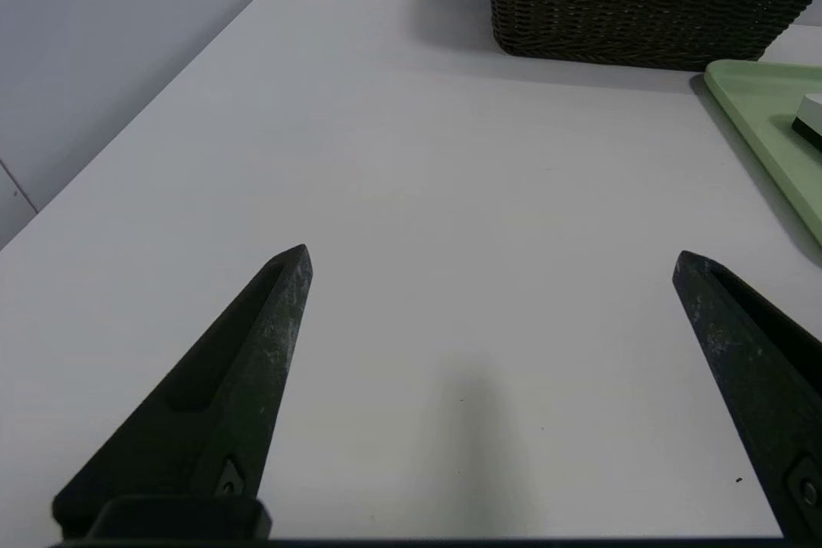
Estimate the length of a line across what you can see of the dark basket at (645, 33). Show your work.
Real span ≈ 23.7 cm
Edges: (495, 35), (778, 35)
Span in pixels = 778 - 495 = 283 px
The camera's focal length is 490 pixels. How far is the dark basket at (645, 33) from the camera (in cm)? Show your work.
Distance = focal length * real span / span in pixels = 490 * 23.7 / 283 = 41.0 cm
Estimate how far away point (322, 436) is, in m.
0.181
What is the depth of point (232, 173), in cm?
29.1
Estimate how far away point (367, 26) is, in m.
0.468
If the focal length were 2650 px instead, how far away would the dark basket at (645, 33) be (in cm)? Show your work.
Distance = focal length * real span / span in pixels = 2650 * 23.7 / 283 = 221.9 cm
